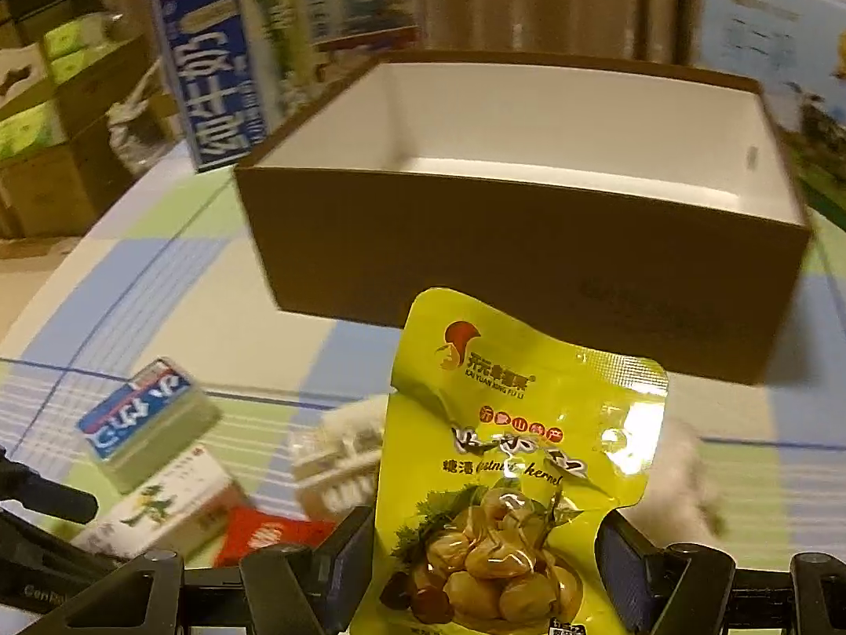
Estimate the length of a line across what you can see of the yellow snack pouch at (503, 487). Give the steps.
True size ≈ 5.9 cm
Edges: (380, 467), (619, 506)
Size in pixels = √((619 - 380)² + (506 - 467)²) = 242 px
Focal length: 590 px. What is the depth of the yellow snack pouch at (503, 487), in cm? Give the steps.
Distance from the camera = focal length · true size / size in pixels = 590 · 5.9 / 242 = 14.4 cm
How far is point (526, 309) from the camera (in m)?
0.35
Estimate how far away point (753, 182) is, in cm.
42.2
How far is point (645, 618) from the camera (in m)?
0.10
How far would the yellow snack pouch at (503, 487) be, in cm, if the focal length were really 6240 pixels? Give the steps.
Distance from the camera = focal length · true size / size in pixels = 6240 · 5.9 / 242 = 152.1 cm
